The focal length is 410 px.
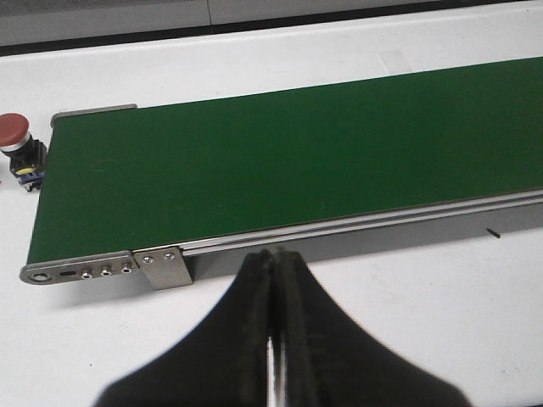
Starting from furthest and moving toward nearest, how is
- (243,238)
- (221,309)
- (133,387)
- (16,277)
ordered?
1. (16,277)
2. (243,238)
3. (221,309)
4. (133,387)

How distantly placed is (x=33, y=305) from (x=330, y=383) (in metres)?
0.369

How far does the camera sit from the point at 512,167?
0.342 meters

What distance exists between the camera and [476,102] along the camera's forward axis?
15.24 inches

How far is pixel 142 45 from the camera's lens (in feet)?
1.817

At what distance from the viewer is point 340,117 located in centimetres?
38.0

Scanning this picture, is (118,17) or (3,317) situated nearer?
(3,317)

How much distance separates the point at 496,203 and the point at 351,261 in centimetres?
12.7

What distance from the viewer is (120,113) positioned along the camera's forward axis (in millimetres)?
389

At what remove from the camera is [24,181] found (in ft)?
1.343

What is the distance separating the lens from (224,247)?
0.322 metres

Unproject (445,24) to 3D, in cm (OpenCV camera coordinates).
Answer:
(23.5, -21.9, 57.2)

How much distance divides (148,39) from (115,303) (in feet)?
1.189

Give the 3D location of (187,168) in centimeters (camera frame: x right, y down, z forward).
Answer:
(-7.2, -1.4, 35.1)

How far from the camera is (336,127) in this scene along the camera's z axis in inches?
14.70

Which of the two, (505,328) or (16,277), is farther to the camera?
(16,277)

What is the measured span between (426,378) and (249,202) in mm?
270

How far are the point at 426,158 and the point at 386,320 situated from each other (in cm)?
13.8

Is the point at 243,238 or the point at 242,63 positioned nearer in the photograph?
the point at 243,238

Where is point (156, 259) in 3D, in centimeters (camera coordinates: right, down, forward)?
(-8.8, 5.7, 31.6)

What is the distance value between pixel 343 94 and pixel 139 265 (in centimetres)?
23.8

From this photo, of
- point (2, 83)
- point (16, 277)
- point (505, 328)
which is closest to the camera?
point (505, 328)

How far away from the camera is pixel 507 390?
1.020 feet
